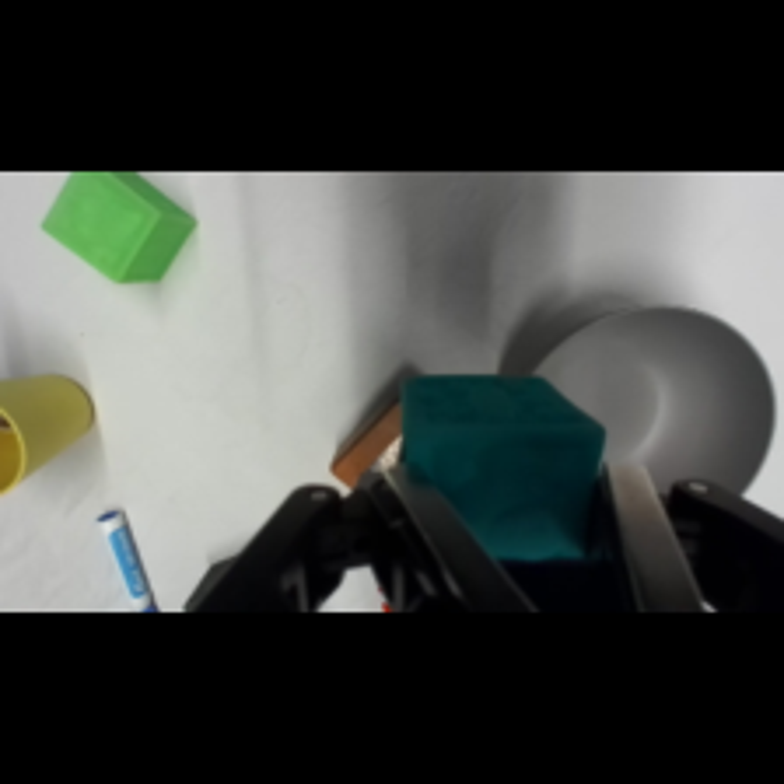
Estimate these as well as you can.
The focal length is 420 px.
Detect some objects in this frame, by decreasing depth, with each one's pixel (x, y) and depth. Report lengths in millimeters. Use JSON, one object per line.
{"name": "blue and white marker", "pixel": [117, 530], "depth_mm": 368}
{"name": "gray bowl", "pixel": [680, 393], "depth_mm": 330}
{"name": "brown wooden block", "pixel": [358, 456], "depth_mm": 317}
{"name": "yellow cup", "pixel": [40, 418], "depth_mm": 291}
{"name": "green block", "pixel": [117, 222], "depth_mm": 265}
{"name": "green block", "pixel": [523, 463], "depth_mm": 112}

